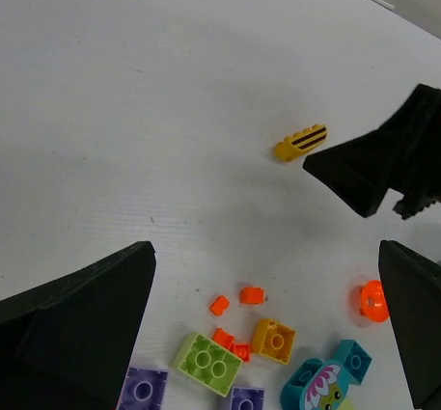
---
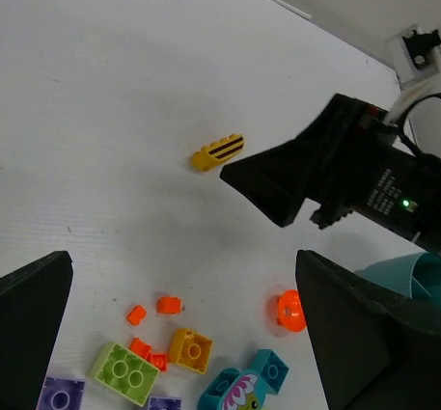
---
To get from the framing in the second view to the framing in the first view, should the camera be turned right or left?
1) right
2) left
2)
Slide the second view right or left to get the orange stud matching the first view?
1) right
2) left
1)
